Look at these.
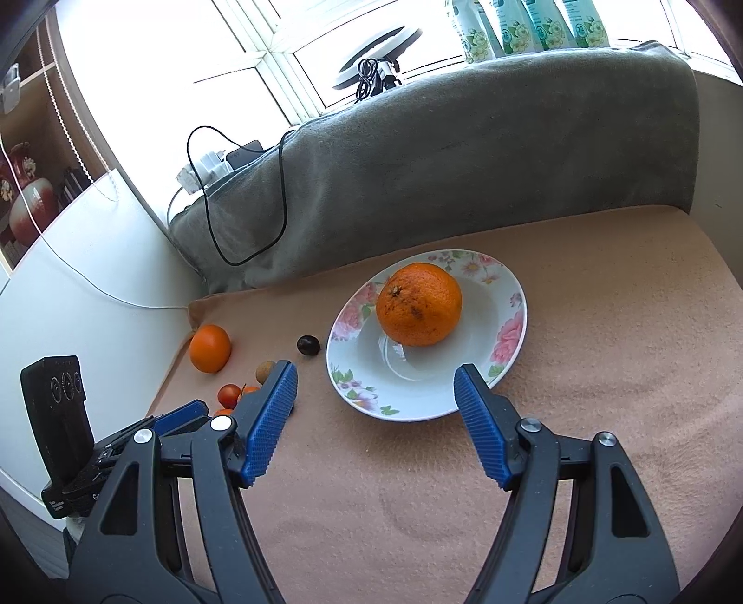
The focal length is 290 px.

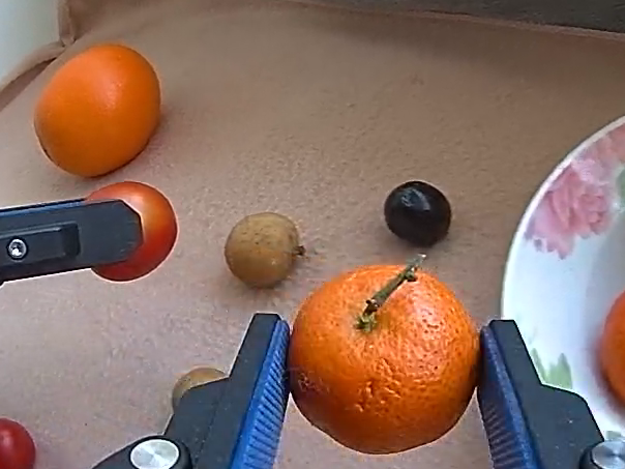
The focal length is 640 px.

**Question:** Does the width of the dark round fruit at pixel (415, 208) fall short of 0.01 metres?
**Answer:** No

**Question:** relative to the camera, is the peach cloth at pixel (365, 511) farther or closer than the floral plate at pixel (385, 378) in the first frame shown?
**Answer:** Closer

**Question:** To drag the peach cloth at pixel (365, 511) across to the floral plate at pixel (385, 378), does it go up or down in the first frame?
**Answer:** Up

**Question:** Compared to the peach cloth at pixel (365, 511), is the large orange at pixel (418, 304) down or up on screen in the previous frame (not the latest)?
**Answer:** Up

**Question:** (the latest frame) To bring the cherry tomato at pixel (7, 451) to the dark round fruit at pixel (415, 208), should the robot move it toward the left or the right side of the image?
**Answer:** Right

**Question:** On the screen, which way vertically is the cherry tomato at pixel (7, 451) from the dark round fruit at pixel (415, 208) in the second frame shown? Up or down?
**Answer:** Down

